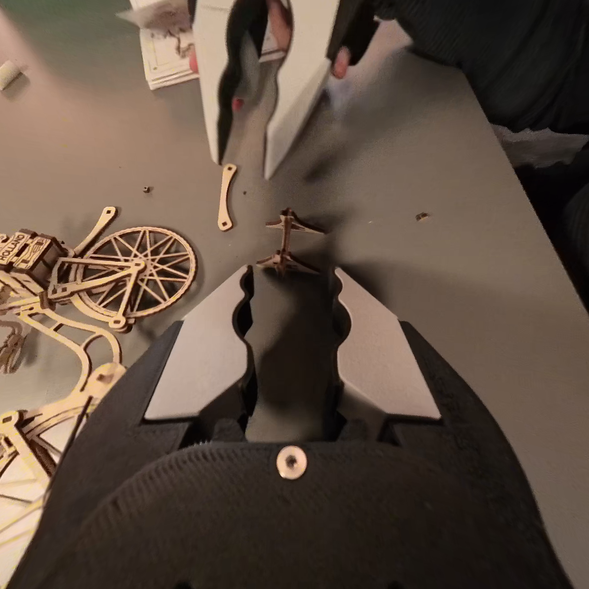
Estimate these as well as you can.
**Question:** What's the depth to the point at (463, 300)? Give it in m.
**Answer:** Approximately 0.146 meters.

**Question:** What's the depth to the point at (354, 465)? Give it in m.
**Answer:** Approximately 0.050 meters.

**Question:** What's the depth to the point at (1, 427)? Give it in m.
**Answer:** Approximately 0.103 meters.

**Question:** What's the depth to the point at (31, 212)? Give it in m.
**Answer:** Approximately 0.183 meters.

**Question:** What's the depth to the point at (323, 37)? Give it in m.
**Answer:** Approximately 0.118 meters.

